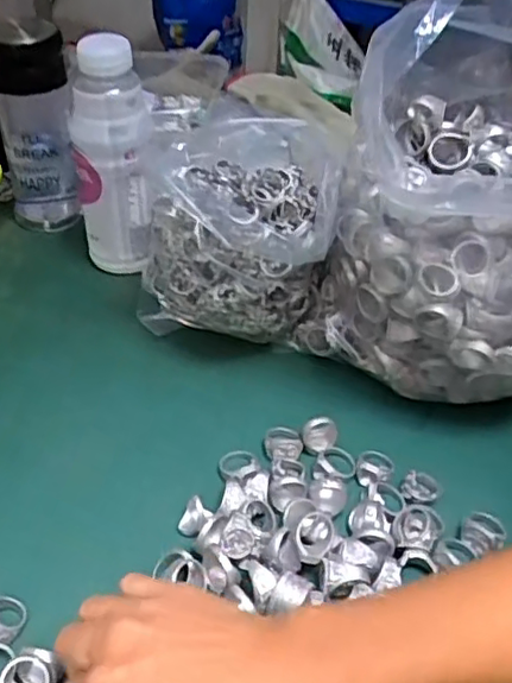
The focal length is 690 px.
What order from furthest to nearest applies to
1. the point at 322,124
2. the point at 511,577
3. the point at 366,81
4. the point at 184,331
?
the point at 322,124
the point at 184,331
the point at 366,81
the point at 511,577

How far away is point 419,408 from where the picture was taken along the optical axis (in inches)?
19.87

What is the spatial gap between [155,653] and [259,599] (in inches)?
4.44

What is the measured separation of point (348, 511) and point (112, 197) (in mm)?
312

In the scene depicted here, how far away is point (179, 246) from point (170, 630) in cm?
27.3

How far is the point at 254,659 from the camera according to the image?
274 mm

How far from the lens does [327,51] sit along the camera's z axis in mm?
1799

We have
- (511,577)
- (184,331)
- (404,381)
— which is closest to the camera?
(511,577)

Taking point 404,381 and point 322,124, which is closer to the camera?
point 404,381

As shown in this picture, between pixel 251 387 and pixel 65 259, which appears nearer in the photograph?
pixel 251 387

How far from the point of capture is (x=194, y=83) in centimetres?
83.4

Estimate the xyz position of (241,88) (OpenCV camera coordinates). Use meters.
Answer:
(-0.015, -0.274, 0.735)

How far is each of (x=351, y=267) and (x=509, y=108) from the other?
202 millimetres

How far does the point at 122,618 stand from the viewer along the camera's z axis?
0.30 m

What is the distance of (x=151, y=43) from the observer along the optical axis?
2.40 meters

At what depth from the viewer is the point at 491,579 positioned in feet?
1.02

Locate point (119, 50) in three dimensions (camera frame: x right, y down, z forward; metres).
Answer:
(-0.101, -0.215, 0.496)

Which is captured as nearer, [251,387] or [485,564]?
[485,564]

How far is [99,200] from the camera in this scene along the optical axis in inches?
22.48

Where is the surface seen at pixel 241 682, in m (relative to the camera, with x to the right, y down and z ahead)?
(-0.006, 0.131, 0.269)

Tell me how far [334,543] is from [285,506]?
0.04m

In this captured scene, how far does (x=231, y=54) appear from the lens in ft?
6.93

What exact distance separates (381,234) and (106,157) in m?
0.23
